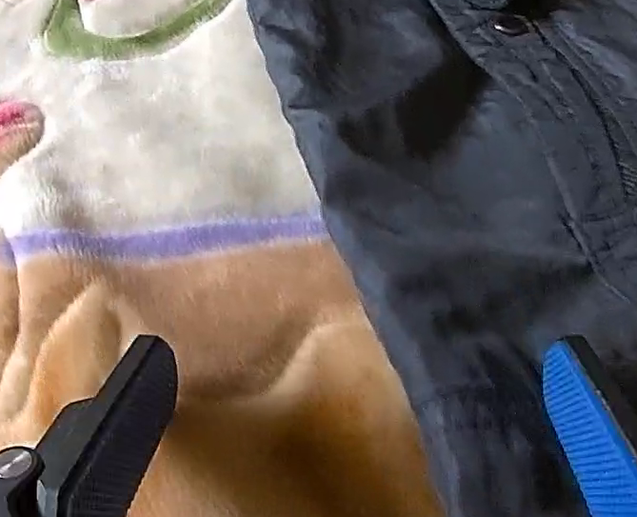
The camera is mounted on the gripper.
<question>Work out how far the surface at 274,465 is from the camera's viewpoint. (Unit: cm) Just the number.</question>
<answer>12.0</answer>
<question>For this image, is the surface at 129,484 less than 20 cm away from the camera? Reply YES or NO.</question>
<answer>YES</answer>
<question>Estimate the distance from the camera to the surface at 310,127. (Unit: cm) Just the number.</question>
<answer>17.7</answer>
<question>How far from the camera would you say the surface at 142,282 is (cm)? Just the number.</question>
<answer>15.4</answer>
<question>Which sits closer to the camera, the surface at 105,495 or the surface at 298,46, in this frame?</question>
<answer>surface at 105,495</answer>
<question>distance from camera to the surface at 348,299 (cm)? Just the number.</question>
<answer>15.2</answer>
